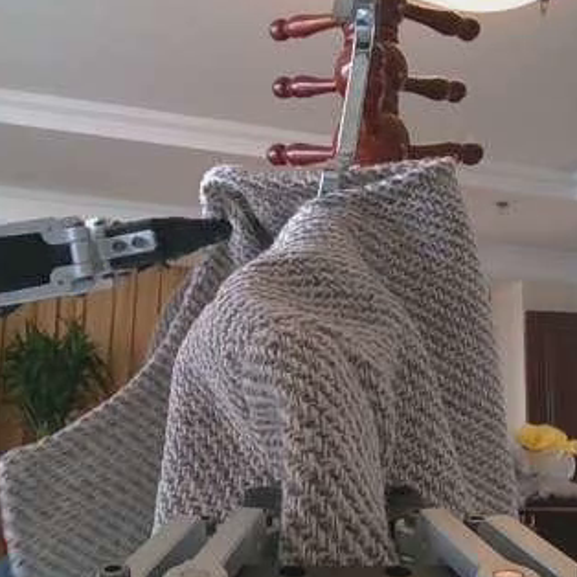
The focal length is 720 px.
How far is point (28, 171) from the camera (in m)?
4.046
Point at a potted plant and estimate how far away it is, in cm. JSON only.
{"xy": [50, 373], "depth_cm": 434.6}
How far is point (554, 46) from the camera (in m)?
2.857
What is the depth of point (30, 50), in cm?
301.5
